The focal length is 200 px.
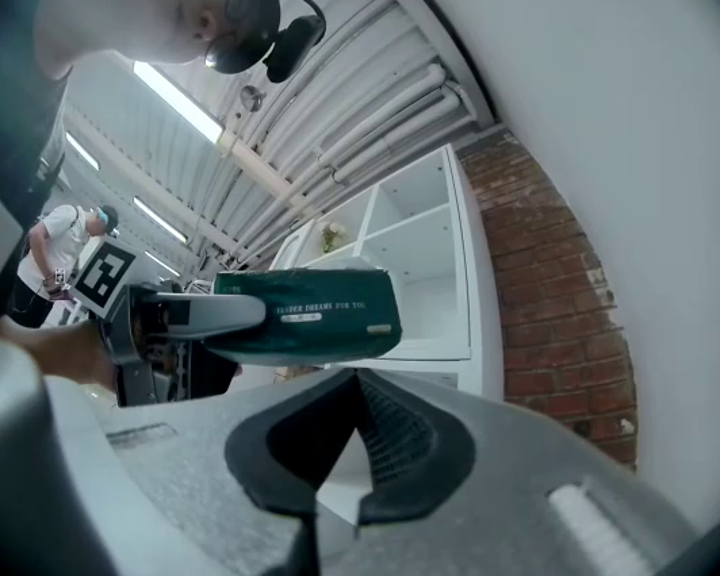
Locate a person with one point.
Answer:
(61,250)

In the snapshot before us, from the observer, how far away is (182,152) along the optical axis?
182.8 cm

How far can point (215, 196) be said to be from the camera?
8.109 ft

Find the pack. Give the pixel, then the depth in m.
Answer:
(310, 315), 0.154 m

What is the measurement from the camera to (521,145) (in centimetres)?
73.4

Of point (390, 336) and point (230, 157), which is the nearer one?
point (390, 336)

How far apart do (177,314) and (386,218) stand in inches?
27.41

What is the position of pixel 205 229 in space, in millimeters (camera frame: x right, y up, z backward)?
(-2805, 996, -3060)

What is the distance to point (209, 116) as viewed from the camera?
1.095 meters

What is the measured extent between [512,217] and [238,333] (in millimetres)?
877

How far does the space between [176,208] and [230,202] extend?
1.356 m

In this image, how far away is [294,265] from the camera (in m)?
0.896

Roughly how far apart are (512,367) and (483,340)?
0.306m

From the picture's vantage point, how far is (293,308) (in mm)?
154

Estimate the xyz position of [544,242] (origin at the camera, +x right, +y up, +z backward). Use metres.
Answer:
(0.591, 0.128, -0.511)

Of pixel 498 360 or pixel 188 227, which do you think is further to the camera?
pixel 188 227

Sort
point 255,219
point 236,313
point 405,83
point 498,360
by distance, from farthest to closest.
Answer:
point 255,219 > point 405,83 > point 498,360 > point 236,313

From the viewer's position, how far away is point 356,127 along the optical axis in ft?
3.549

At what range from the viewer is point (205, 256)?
3605mm
